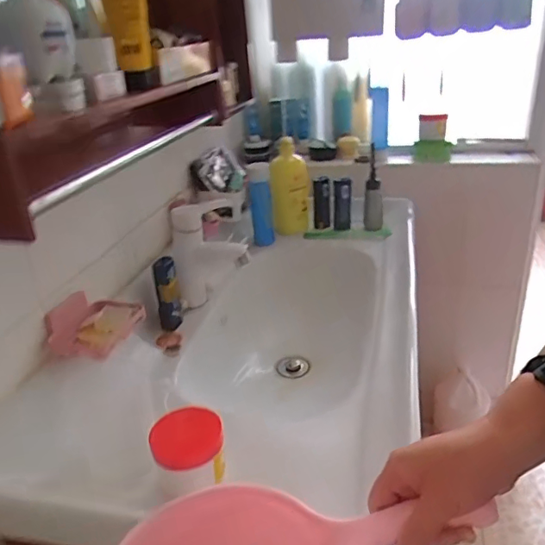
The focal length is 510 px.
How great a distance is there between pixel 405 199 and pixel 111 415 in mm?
850

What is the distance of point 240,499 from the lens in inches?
17.07

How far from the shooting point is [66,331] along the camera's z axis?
67.8 cm

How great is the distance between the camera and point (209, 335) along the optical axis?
904mm

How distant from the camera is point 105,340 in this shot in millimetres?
695

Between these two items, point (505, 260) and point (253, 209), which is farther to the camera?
point (505, 260)

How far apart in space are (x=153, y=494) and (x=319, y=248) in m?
0.683

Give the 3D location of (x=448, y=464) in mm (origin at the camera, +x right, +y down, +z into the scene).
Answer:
(131, 142, 375)

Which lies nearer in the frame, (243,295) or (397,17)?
(243,295)

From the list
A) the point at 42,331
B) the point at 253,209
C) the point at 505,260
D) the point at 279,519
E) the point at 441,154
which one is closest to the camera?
the point at 279,519

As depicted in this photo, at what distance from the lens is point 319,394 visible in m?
0.918

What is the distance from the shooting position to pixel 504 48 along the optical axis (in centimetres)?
125.0

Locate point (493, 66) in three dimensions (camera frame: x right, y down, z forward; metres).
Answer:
(0.551, -0.512, 1.261)

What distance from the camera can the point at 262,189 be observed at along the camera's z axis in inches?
44.18

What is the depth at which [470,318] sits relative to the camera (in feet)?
4.556

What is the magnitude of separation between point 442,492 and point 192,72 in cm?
79.0

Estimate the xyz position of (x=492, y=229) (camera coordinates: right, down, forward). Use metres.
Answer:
(0.582, -0.113, 1.337)

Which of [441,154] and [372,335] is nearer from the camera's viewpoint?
[372,335]

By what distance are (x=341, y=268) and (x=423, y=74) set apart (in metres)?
0.532

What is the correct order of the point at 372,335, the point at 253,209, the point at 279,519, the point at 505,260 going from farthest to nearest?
the point at 505,260 > the point at 253,209 > the point at 372,335 > the point at 279,519

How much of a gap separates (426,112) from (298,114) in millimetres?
322

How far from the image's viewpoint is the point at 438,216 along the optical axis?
1264mm

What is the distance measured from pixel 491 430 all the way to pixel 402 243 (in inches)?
30.79
